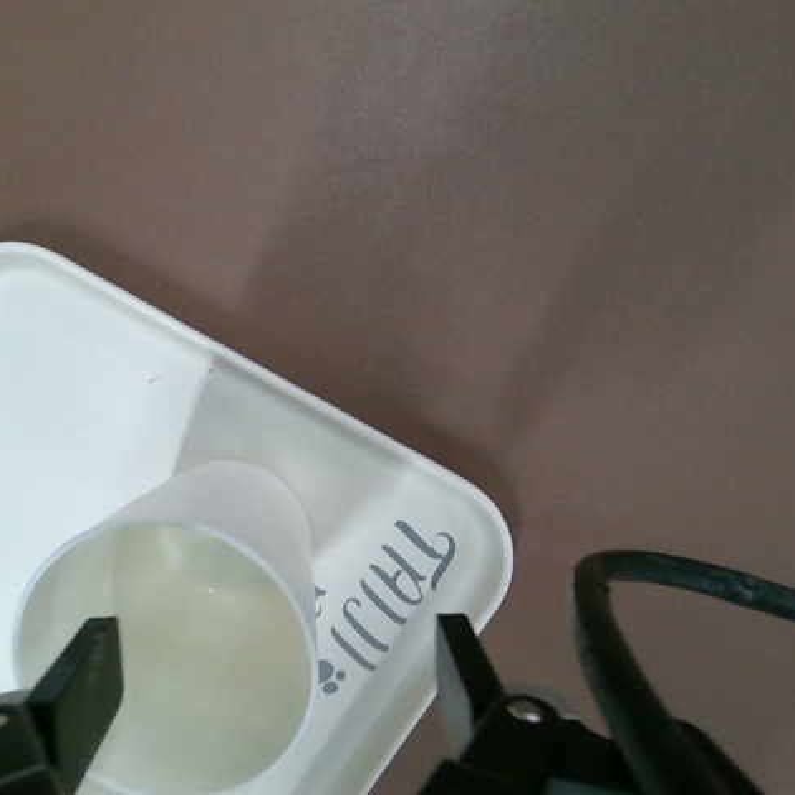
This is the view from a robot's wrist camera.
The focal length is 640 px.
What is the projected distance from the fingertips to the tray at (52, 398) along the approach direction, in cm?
~7.3 centimeters.
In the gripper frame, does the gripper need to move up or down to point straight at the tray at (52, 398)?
Up.
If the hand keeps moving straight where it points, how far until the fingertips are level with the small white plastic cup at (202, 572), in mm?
~69 millimeters.
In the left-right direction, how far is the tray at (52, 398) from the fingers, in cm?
Left by 8.4 centimeters.
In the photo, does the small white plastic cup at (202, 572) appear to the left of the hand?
Yes.
